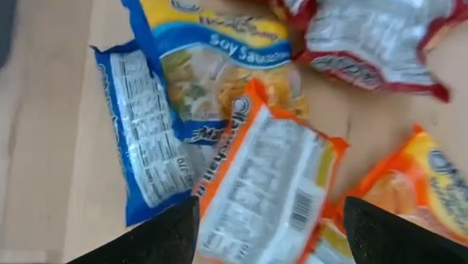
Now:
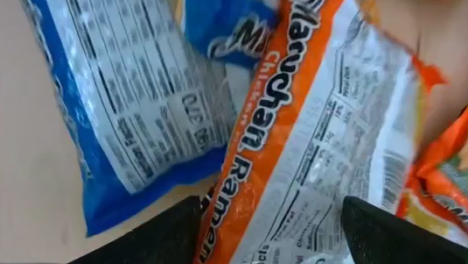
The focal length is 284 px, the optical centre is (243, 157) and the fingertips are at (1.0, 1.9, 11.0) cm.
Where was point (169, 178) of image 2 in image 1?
[171, 203]
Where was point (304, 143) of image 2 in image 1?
[233, 179]
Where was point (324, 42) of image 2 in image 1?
[245, 130]
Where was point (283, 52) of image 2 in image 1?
[228, 135]
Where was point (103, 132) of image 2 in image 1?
[138, 175]
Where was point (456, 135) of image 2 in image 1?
[366, 184]
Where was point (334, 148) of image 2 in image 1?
[253, 184]
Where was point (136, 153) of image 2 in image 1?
[153, 186]
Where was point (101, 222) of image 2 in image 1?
[135, 220]
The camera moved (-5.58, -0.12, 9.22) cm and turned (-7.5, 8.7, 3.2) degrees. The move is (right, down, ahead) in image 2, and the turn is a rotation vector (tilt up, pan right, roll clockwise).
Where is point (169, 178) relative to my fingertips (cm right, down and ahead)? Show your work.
In image 1: (171, 203)
Lens distortion: small
Without the rotation = (171, 203) rotated by (7.5, -8.7, -3.2) degrees = (126, 172)
Parallax in x = 126 - 169 = -43 px
Pixels from centre = 126 - 243 = -117 px
Depth = (focal length * move right - pixels from centre * move ahead) / parallax = (284 * (-5.58) - (-117) * 9.22) / (-43) = (-1584.72 - (-1078.74)) / (-43) = -505.98 / (-43) = 11.8 cm
Right of the camera = (x - centre x) * depth / focal length = (169 - 243) * 11.8 / 284 = -3.1 cm
Down from the camera = (y - centre y) * depth / focal length = (178 - 157) * 11.8 / 284 = 0.9 cm
Offset = (right, down, depth) - fingertips = (-3.1, 0.9, 11.8) - (1.0, 1.9, 11.0) = (-4.1, -1.0, 0.8) cm
Between the fingers? maybe
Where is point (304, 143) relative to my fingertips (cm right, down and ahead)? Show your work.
In image 1: (233, 179)
Lens distortion: small
Without the rotation = (233, 179) rotated by (7.5, -8.7, -3.2) degrees = (189, 144)
Parallax in x = 189 - 304 = -115 px
Pixels from centre = 189 - 243 = -54 px
Depth = (focal length * move right - pixels from centre * move ahead) / parallax = (284 * (-5.58) - (-54) * 9.22) / (-115) = (-1584.72 - (-497.88)) / (-115) = -1086.84 / (-115) = 9.5 cm
Right of the camera = (x - centre x) * depth / focal length = (304 - 243) * 9.5 / 284 = 2.0 cm
Down from the camera = (y - centre y) * depth / focal length = (143 - 157) * 9.5 / 284 = -0.5 cm
Offset = (right, down, depth) - fingertips = (2.0, -0.5, 9.5) - (1.0, 1.9, 11.0) = (1.0, -2.4, -1.5) cm
Between the fingers? no
